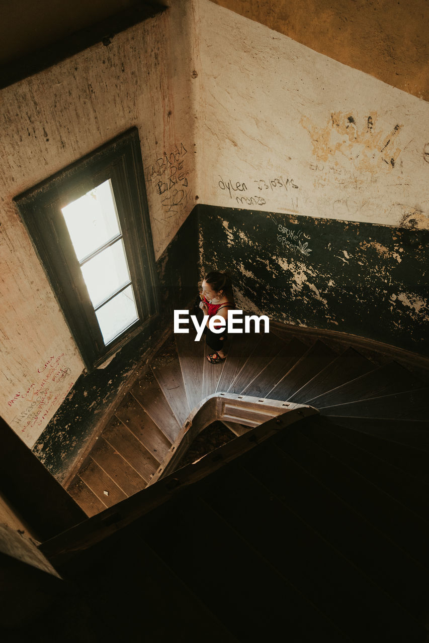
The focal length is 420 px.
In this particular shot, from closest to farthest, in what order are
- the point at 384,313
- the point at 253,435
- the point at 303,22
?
the point at 253,435
the point at 303,22
the point at 384,313

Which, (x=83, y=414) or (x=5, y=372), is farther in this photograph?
(x=83, y=414)

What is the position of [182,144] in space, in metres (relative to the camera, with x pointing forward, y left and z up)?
(4.14, 0.31, 1.73)

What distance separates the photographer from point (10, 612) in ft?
3.31

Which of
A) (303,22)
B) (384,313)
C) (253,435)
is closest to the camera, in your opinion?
(253,435)

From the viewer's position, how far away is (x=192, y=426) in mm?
4355

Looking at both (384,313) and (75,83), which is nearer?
(75,83)

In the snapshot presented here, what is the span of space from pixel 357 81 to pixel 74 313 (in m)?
2.75

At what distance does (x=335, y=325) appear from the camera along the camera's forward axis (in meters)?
4.49

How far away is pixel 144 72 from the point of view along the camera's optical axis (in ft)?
10.8

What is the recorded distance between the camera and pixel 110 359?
13.8 ft

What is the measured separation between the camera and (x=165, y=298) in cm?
484

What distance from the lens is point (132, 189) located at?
3.62 m

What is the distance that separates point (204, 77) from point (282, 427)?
10.3 ft

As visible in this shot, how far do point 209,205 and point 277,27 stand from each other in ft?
6.13

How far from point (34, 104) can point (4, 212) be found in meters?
0.67

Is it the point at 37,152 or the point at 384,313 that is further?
the point at 384,313

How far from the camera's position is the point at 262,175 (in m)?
4.04

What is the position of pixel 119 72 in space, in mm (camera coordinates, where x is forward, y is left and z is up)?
(3055, 686, 1799)

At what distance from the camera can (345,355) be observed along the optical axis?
4.41 metres

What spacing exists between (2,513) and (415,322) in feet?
11.8

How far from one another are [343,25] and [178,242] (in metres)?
2.52

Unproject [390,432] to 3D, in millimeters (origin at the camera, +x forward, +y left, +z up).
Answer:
(3184, -1324, -838)
